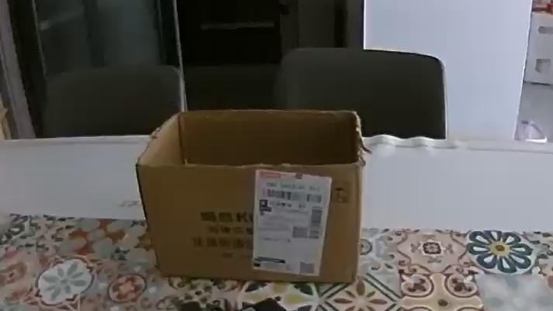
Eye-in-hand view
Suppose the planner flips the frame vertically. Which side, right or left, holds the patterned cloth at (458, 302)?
right
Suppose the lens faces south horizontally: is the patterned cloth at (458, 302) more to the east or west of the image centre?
west
